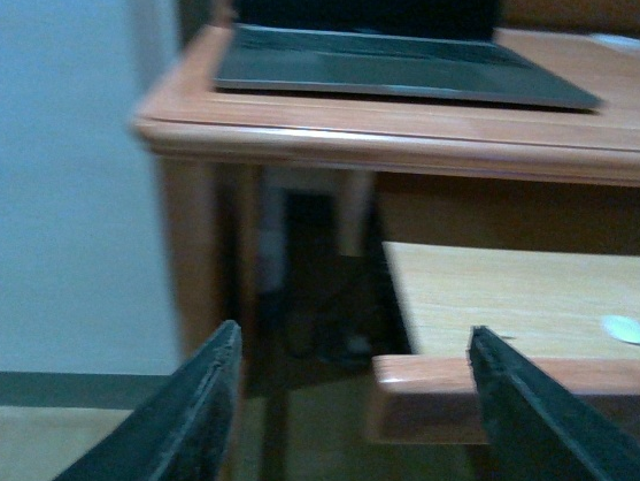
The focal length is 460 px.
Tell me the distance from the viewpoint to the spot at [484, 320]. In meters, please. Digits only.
0.270
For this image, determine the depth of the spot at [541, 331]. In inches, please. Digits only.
10.5
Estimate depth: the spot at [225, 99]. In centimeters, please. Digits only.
31.1
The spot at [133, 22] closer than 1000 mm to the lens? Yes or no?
Yes
